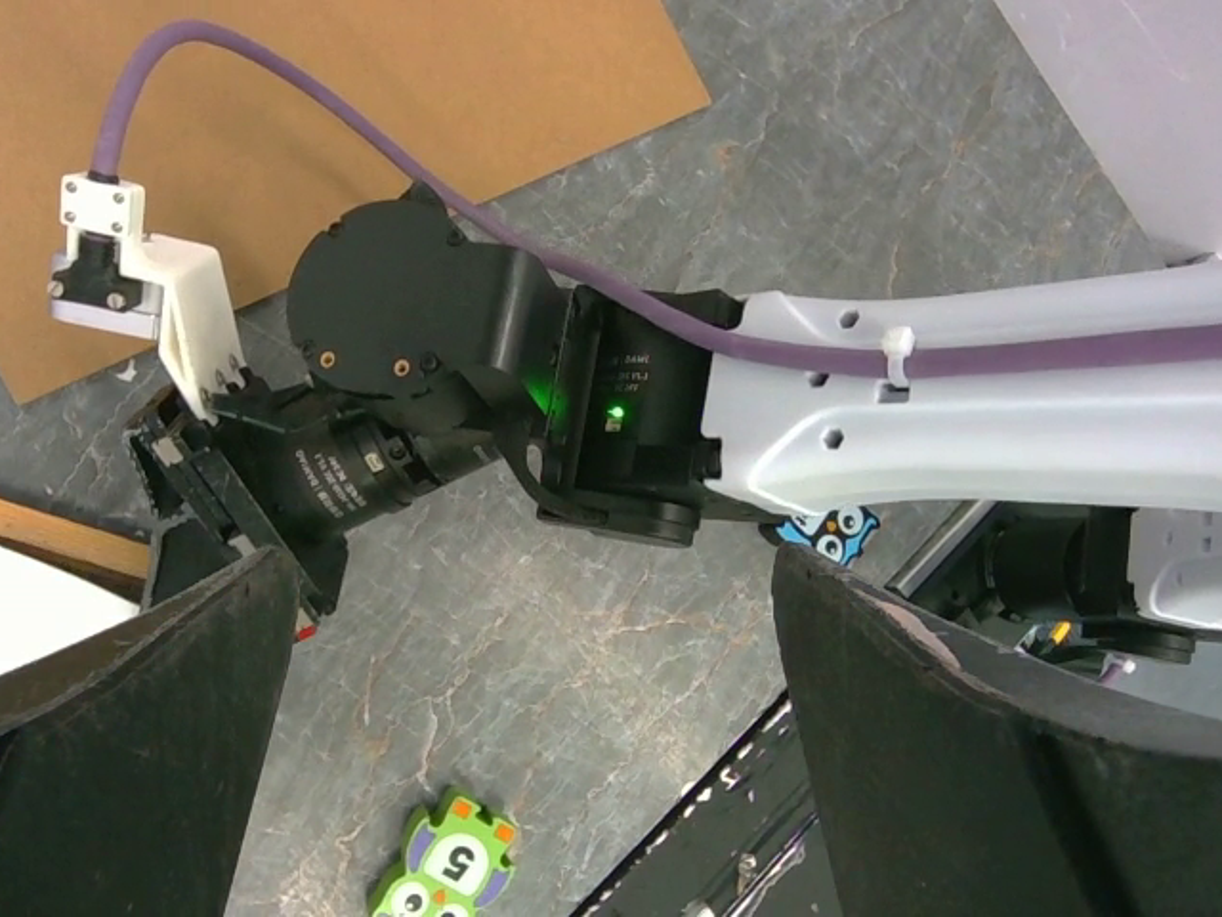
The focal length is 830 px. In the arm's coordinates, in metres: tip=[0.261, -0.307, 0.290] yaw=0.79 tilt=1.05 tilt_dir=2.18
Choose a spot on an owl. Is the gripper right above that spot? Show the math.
Owl: pixel (835, 533)
Going straight down, the gripper lands at: (380, 573)
Offset right in the picture ≈ 0.255 m
Offset up in the picture ≈ 0.019 m
Picture right, in the arm's axes = (cos(yaw), sin(yaw)) = (cos(0.79), sin(0.79)) = (0.704, 0.710)
Picture up, in the arm's axes = (-sin(yaw), cos(yaw)) = (-0.710, 0.704)
Move = offset right · picture right + offset up · picture up = 0.255 · (0.704, 0.710) + 0.019 · (-0.710, 0.704) = (0.166, 0.194) m
Goal = tip + move = (0.261, -0.307) + (0.166, 0.194) = (0.427, -0.113) m
Distance to move = √(0.166² + 0.194²) = 0.255 m
Lined up (within 0.02 m)? 0.255 ≥ 0.02, so no
